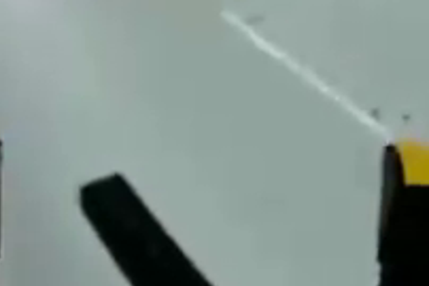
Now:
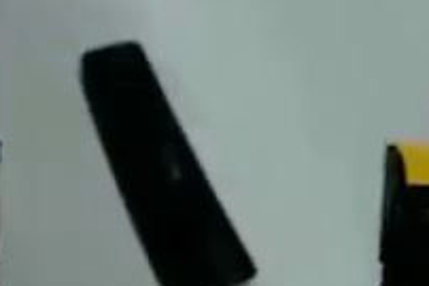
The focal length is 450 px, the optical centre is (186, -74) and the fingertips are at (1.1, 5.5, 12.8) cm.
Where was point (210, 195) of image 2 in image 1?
[195, 273]
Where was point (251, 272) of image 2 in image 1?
out of view
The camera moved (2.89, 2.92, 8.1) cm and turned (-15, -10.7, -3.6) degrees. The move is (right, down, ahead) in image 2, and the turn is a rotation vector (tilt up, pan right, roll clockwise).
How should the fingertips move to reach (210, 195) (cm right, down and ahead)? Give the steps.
In image 1: (195, 273)
Lens distortion: too large to triangulate
Depth by eye ≈ 18.3 cm
Right of the camera ≈ 1.1 cm
Down from the camera ≈ 12.6 cm
Offset = (right, down, depth) − fingertips = (1.1, 12.6, 18.3) − (1.1, 5.5, 12.8) = (0.0, 7.1, 5.5) cm
Between the fingers? no
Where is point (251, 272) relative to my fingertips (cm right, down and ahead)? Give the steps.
In image 1: out of view, so can't triangulate
Depth by eye ≈ 15.0 cm
Right of the camera ≈ 2.8 cm
Down from the camera ≈ 15.0 cm
Offset = (right, down, depth) − fingertips = (2.8, 15.0, 15.0) − (1.1, 5.5, 12.8) = (1.7, 9.5, 2.2) cm
Between the fingers? no
